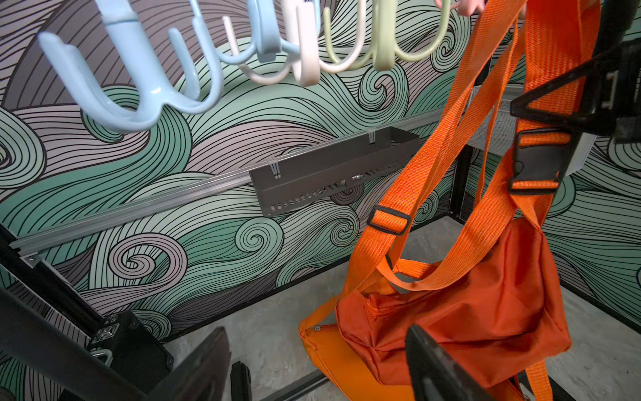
[request] For this image, is the spot at (95,134) less than 10 in away from the camera? Return a boolean.
[reply] False
[request] How much more distant from the viewpoint is the spot at (285,346) than the spot at (304,341)?
[reply] ~6.8 in.
[request] please estimate depth for the spot at (58,281)
[reply] ~20.1 in.
[request] Tell me the distance from the viewpoint to the spot at (234,237).
[reply] ~25.5 in.
[request] Does the spot at (265,150) fall at a range of less than 30 in from the camera? Return a boolean.
[reply] True
[request] How far away from the viewer does the spot at (416,307) sit?
[reply] ~12.1 in.
[request] Judging from the image, how far is the spot at (265,150) from the spot at (234,237)?
[reply] ~10.0 in.
